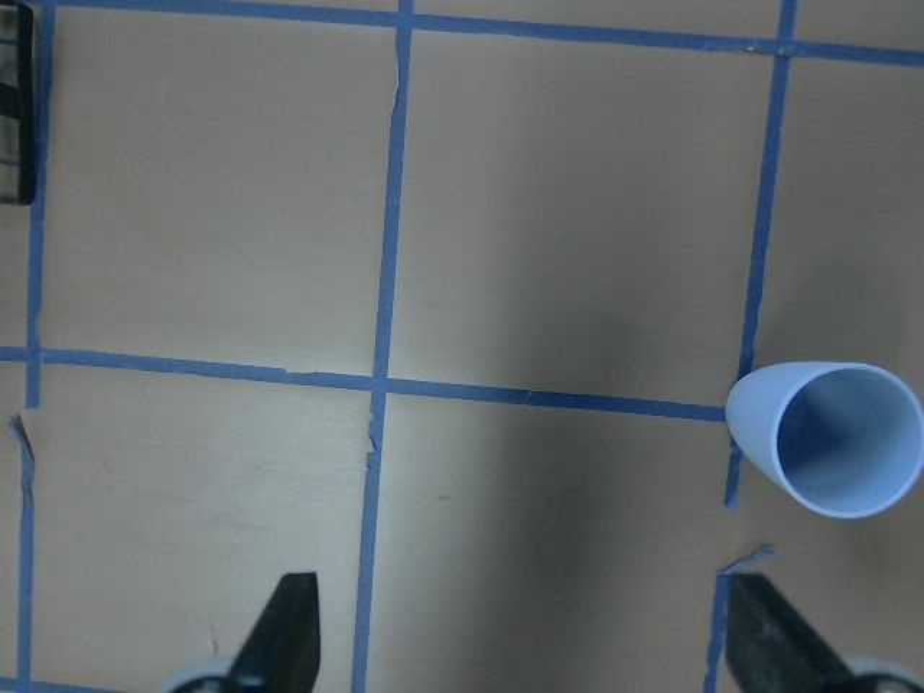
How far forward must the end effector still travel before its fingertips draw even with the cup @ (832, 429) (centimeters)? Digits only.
25.7
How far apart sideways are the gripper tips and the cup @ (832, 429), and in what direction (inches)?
right by 8.4
